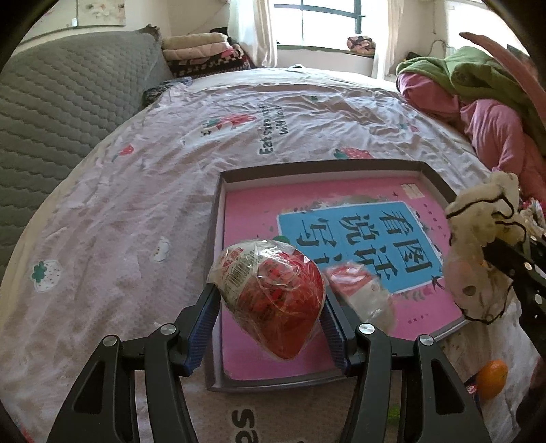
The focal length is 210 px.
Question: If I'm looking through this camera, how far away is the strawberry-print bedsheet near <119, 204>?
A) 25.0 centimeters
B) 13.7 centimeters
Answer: A

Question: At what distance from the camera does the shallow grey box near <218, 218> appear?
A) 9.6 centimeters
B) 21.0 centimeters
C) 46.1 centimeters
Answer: B

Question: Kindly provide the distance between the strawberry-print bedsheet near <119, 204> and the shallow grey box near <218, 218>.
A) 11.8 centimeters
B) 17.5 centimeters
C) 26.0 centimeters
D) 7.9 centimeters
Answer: B

